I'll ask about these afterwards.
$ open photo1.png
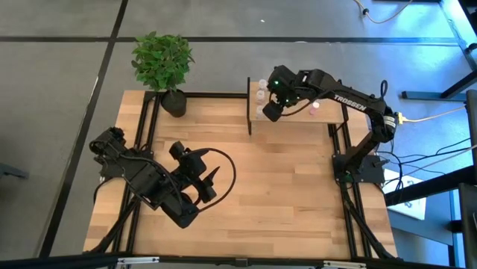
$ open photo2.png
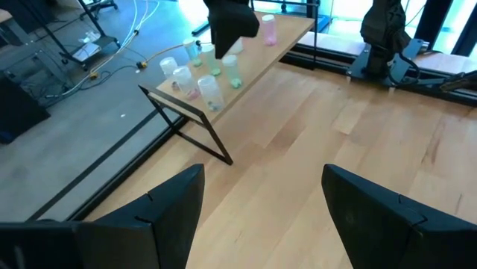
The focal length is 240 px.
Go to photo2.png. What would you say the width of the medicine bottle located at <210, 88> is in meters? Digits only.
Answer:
0.034
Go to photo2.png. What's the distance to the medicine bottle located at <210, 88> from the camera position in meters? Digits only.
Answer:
0.423
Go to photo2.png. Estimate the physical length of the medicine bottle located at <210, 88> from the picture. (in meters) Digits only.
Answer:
0.069
